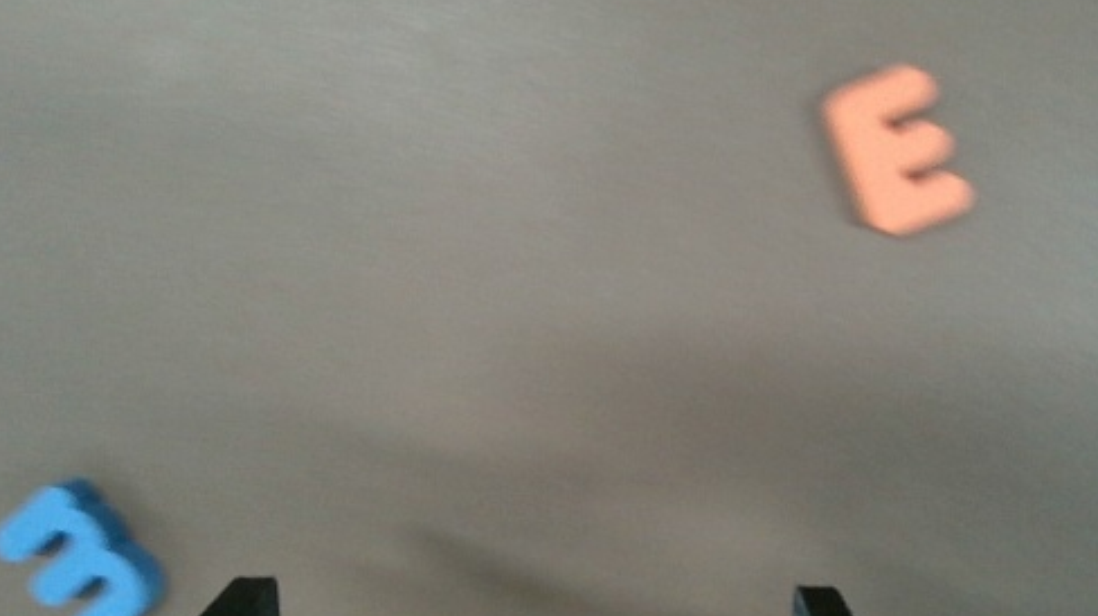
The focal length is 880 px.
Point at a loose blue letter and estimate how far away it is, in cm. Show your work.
Pixel: (79, 556)
Edge pixels: (36, 601), (124, 524)
Span in pixels = √((124 - 36)² + (601 - 524)²) = 117 px
Physical span ≈ 2.7 cm
Distance from the camera = focal length × physical span / span in pixels = 880 × 2.7 / 117 = 20.3 cm
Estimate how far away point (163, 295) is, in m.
0.204
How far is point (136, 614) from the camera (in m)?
0.207
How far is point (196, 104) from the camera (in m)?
0.199
